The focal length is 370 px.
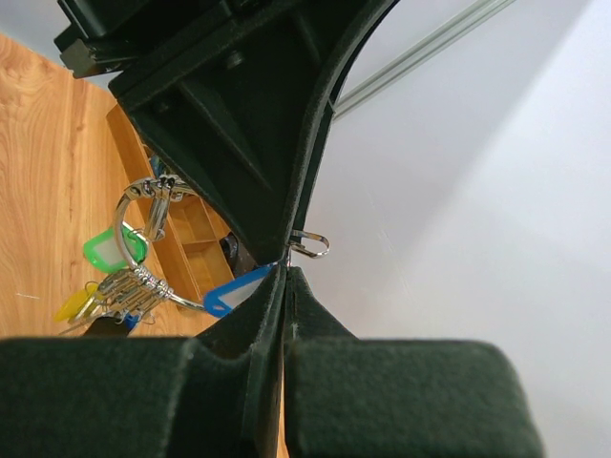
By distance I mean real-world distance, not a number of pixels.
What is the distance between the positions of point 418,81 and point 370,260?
402mm

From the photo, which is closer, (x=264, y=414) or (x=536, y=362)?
(x=264, y=414)

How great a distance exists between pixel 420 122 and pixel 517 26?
24.9 cm

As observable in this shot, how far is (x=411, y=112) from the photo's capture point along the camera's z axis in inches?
31.05

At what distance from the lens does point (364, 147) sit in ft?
2.731

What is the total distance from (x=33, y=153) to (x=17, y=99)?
8.4 centimetres

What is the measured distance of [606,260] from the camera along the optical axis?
1.786 feet

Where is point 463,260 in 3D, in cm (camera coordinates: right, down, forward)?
(28.5, 5.9, 65.6)

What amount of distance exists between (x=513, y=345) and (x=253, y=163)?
1.997 ft

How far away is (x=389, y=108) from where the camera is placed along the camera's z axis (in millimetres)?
823

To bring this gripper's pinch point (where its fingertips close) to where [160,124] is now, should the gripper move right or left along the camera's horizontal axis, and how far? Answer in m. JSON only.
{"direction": "left", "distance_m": 0.042}

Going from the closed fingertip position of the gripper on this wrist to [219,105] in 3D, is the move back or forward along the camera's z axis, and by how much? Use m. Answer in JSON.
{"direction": "back", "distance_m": 0.028}

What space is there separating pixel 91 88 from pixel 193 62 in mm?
627

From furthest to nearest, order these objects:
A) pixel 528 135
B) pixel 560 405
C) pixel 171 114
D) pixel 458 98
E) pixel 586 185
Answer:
1. pixel 458 98
2. pixel 528 135
3. pixel 586 185
4. pixel 560 405
5. pixel 171 114

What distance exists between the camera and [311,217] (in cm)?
86.3

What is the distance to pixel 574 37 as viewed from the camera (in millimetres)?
649

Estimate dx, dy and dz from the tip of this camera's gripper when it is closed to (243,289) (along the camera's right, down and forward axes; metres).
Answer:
(-0.018, 0.007, 0.007)

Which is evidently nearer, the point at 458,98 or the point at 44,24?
the point at 44,24

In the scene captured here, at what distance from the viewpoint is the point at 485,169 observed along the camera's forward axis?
26.57 inches

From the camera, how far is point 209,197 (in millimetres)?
139

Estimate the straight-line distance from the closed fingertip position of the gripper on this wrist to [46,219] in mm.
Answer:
430

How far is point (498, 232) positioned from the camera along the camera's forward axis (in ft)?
2.086

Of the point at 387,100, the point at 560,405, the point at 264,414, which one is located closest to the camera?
the point at 264,414

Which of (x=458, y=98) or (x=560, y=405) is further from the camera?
(x=458, y=98)

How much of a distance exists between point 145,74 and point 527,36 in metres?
0.813

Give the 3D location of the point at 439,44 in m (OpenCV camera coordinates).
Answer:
(0.291, -0.387, 0.782)

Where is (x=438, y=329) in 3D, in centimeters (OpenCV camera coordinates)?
(23.9, 18.1, 65.0)
